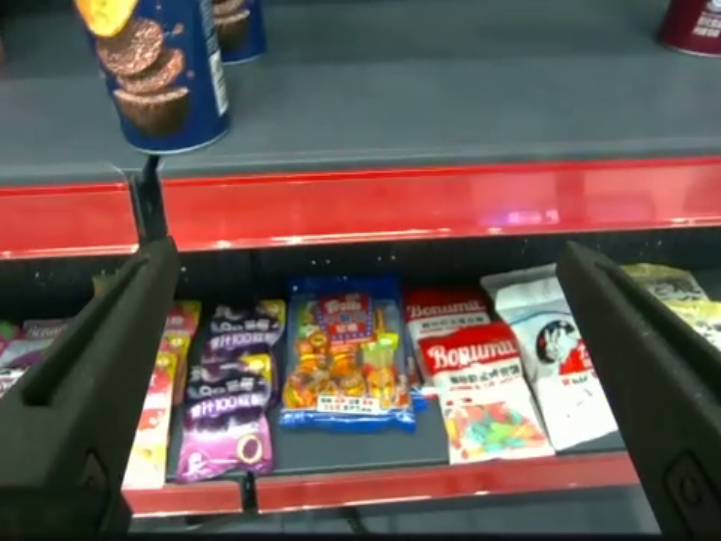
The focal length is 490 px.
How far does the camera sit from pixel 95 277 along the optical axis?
69.8 cm

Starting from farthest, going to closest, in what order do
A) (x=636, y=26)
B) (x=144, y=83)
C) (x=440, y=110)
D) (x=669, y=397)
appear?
(x=636, y=26) > (x=440, y=110) > (x=144, y=83) > (x=669, y=397)

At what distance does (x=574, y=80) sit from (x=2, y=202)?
37.5 cm

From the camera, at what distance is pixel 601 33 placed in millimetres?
434

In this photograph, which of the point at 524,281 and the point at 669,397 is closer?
the point at 669,397

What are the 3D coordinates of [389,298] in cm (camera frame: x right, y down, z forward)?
(4.1, 4.1, 71.0)

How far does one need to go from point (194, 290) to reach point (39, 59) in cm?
39.3

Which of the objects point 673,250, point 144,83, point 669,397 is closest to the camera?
point 669,397

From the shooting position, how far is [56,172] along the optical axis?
10.54 inches

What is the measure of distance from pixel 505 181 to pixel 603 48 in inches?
8.43

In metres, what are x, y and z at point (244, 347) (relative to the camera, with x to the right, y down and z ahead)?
(-0.154, 0.103, 0.647)

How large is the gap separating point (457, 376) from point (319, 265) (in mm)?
248

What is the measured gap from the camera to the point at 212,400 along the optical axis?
0.597 metres

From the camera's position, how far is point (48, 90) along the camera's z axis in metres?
0.342

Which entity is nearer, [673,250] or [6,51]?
[6,51]

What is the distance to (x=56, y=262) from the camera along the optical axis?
680 millimetres

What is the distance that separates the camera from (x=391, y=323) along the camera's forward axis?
2.217 ft

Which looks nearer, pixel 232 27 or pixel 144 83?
pixel 144 83

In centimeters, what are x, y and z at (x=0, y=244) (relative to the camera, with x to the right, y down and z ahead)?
(-20.5, -1.5, 27.0)

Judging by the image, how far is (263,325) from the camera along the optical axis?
67.1cm

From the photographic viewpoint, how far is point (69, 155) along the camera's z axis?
11.01 inches

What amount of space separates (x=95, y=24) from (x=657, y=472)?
11.13 inches

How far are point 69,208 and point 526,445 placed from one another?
53.8cm
